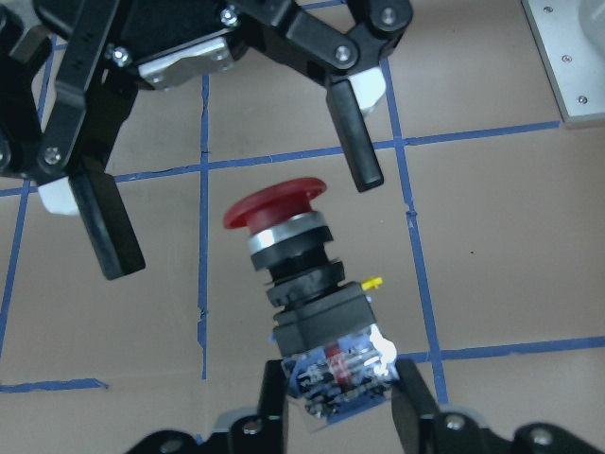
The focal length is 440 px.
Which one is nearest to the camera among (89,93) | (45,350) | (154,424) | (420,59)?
(89,93)

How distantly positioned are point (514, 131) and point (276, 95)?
0.294m

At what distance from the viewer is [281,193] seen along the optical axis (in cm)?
14.2

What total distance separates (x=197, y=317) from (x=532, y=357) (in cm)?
34.3

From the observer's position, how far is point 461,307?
44.7 centimetres

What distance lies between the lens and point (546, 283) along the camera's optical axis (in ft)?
1.466

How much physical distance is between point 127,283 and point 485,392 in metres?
0.395

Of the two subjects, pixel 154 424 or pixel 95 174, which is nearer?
pixel 95 174

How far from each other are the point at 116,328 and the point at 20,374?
0.374 feet

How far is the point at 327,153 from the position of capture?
529mm

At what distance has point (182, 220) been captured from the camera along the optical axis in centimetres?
51.7

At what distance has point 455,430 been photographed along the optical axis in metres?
0.109

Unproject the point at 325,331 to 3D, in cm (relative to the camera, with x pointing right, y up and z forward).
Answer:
(0.6, -3.4, 14.0)

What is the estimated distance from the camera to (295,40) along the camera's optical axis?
14.3cm

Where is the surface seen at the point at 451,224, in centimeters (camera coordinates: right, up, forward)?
(15.9, 0.2, 48.0)

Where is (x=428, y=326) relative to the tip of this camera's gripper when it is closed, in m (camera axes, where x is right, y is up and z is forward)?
(0.112, -0.044, 0.284)

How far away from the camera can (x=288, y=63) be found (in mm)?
156

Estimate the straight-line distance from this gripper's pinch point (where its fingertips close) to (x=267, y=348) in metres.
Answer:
0.306

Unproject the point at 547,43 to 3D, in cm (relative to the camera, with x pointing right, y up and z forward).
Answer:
(29.6, 22.4, 53.4)

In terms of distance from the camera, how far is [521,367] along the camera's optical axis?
1.383 feet

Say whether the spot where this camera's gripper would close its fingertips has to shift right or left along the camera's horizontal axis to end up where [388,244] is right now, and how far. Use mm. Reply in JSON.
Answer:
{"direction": "right", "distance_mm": 79}

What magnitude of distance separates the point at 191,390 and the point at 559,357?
365 mm

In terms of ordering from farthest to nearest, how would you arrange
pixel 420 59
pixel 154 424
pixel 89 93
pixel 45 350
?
pixel 420 59
pixel 45 350
pixel 154 424
pixel 89 93

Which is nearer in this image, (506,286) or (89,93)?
(89,93)

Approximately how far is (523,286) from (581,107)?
0.224 meters

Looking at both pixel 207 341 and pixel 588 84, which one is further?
pixel 588 84

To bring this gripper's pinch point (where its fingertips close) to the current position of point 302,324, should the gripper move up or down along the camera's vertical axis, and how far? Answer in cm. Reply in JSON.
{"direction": "up", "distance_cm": 2.7}
